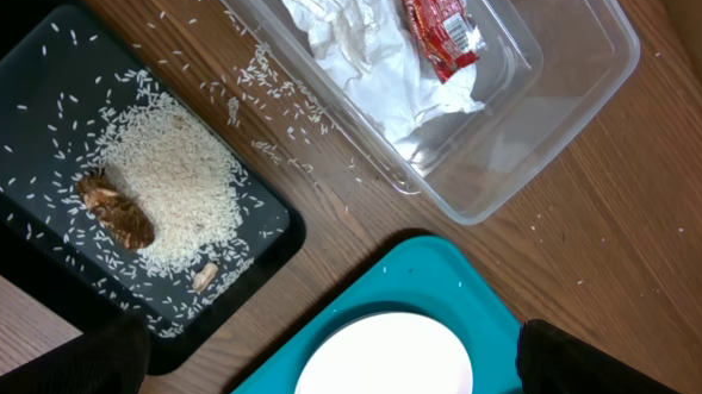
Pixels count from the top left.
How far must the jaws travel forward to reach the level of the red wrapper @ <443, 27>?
approximately 28.1 centimeters

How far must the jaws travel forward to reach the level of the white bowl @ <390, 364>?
approximately 21.0 centimeters

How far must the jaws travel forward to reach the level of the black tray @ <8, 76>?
approximately 22.5 centimeters

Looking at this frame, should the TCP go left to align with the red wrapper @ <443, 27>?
no

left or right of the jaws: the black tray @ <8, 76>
left

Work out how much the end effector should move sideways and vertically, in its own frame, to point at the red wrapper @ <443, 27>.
9.0 centimeters to the right, 5.8 centimeters up

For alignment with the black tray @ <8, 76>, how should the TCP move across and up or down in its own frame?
24.4 centimeters to the left, 2.8 centimeters up

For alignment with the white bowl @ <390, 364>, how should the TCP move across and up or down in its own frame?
5.6 centimeters to the right, 25.6 centimeters down

